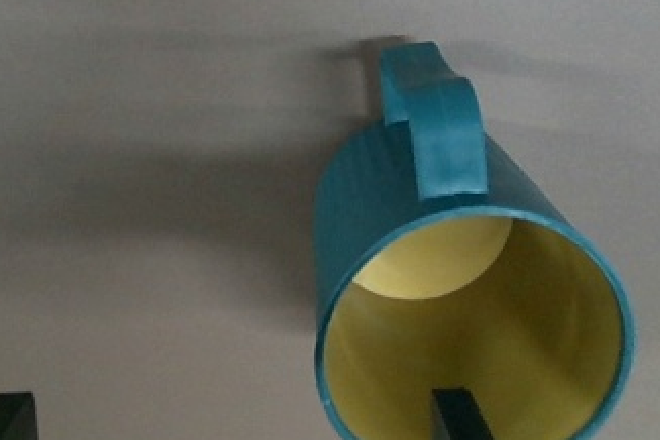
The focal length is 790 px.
1. In a re-render with exponential distance fog, which would show weaker contrast, the handle seen at [426, 98] or the small teal cylindrical cup seen at [457, 278]?
the small teal cylindrical cup
2. Suppose the handle seen at [426, 98] and the small teal cylindrical cup seen at [457, 278] traded spots. Would the handle seen at [426, 98] then be nearer the camera than the small teal cylindrical cup seen at [457, 278]?
no
3. If the camera pans steadily, which direction, left or right, keeps the small teal cylindrical cup seen at [457, 278] in view the longest?
right
4. If the small teal cylindrical cup seen at [457, 278] gets towed away from the middle of the image, which side goes last, left or right?
left
5. If you read the image row by row starting at the top edge, which of the small teal cylindrical cup seen at [457, 278] or the handle seen at [426, 98] comes up first?
the handle
